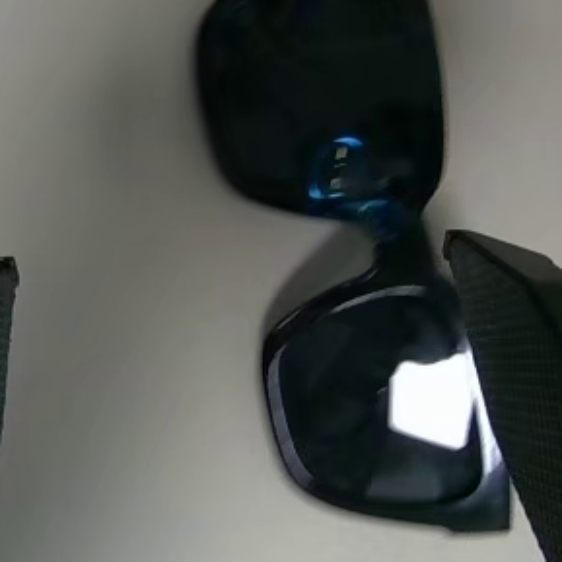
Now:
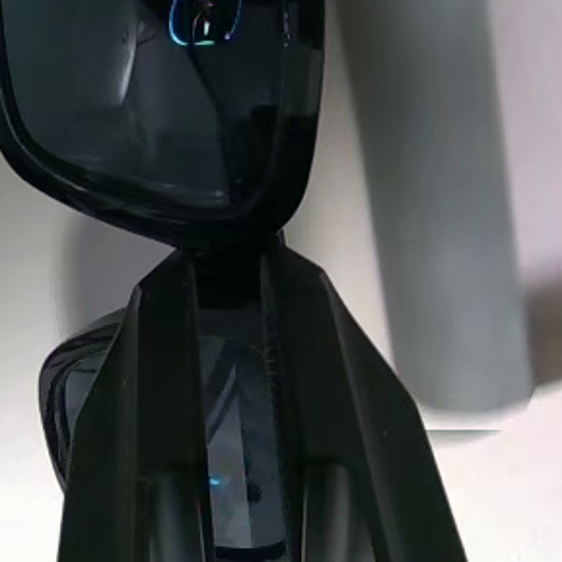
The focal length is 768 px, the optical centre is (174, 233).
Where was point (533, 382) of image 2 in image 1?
out of view
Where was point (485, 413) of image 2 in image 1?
out of view
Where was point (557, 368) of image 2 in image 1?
out of view
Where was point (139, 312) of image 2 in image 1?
on the gripper
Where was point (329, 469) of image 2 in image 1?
on the gripper
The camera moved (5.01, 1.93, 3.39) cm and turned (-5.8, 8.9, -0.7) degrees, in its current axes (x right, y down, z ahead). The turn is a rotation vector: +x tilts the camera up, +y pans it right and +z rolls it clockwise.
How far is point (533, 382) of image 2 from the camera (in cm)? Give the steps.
In image 1: out of view, so can't triangulate
Estimated depth ≈ 17.5 cm
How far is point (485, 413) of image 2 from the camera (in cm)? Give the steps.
In image 1: out of view, so can't triangulate
Estimated depth ≈ 17.5 cm
